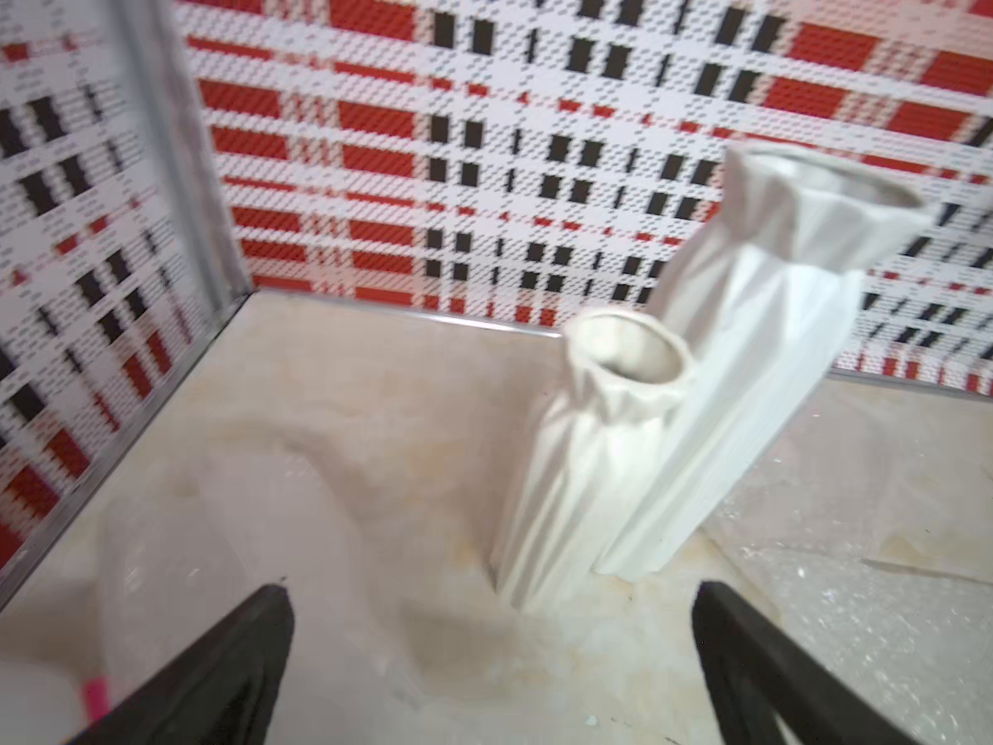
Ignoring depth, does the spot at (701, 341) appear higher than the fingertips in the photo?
yes
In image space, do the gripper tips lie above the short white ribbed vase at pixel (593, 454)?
no
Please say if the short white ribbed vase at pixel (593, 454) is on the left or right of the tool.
right
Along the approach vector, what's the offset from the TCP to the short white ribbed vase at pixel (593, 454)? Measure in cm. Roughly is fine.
roughly 7 cm
